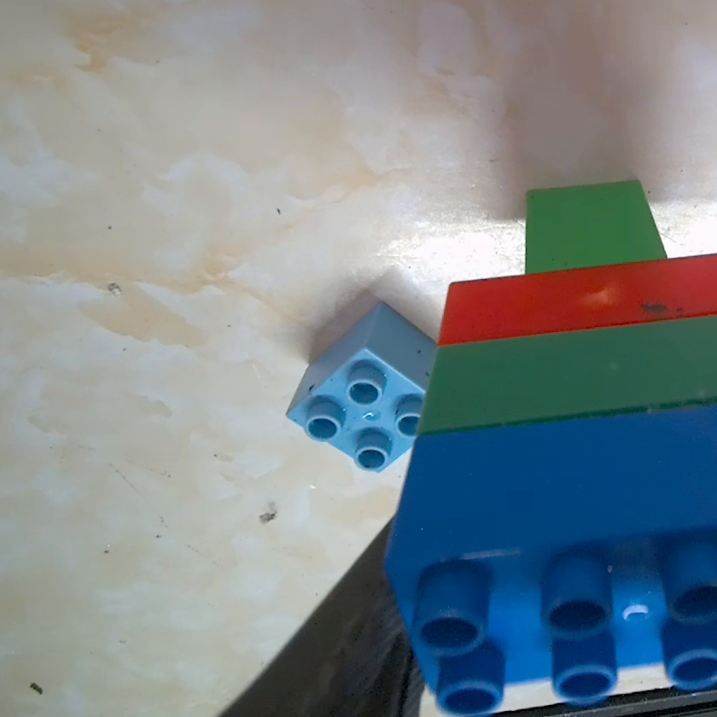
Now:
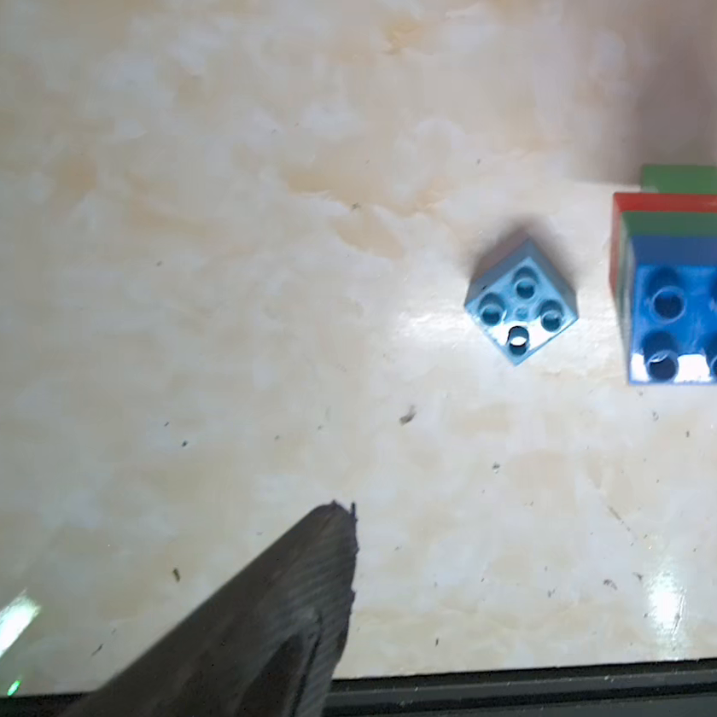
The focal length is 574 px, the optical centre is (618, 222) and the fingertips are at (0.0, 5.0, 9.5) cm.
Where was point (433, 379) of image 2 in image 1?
[290, 473]
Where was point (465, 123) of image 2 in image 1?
[243, 159]
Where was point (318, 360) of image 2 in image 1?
[129, 469]
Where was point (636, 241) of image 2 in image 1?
[416, 483]
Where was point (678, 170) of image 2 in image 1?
[576, 199]
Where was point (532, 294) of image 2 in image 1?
[377, 394]
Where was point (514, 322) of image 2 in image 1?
[363, 424]
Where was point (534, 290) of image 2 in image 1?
[380, 389]
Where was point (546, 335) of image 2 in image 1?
[406, 439]
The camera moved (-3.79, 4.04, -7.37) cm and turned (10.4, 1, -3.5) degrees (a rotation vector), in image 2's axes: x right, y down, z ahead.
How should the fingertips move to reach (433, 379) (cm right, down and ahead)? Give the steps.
In image 1: (290, 473)
Lens distortion: small
With the camera's turn undone = (290, 473) rotated by (-10.4, -1, 3.5) degrees = (222, 589)
Disparity in x = 222 - 433 = -211 px
Pixels from centre = 222 - 618 = -396 px
Depth = (focal length · move right - pixels from centre · move ahead) / disparity = (574 · (-3.79) - (-396) · (-7.37)) / (-211) = (-2175.46 - 2918.52) / (-211) = -5093.98 / (-211) = 24.1 cm
Right of the camera ≈ -7.8 cm
Down from the camera ≈ 6.2 cm
Offset = (right, down, depth) - fingertips = (-7.8, 6.2, 24.1) - (0.0, 5.0, 9.5) = (-7.8, 1.2, 14.6) cm
Between the fingers? no
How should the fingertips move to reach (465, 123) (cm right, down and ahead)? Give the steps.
In image 1: (243, 159)
Lens distortion: small
With the camera's turn undone = (243, 159) rotated by (-10.4, -1, 3.5) degrees = (233, 240)
Disparity in x = 233 - 465 = -232 px
Pixels from centre = 233 - 618 = -385 px
Depth = (focal length · move right - pixels from centre · move ahead) / disparity = (574 · (-3.79) - (-385) · (-7.37)) / (-232) = (-2175.46 - 2837.45) / (-232) = -5012.91 / (-232) = 21.6 cm
Right of the camera ≈ -5.8 cm
Down from the camera ≈ -3.5 cm
Offset = (right, down, depth) - fingertips = (-5.8, -3.5, 21.6) - (0.0, 5.0, 9.5) = (-5.8, -8.5, 12.1) cm
Between the fingers? no
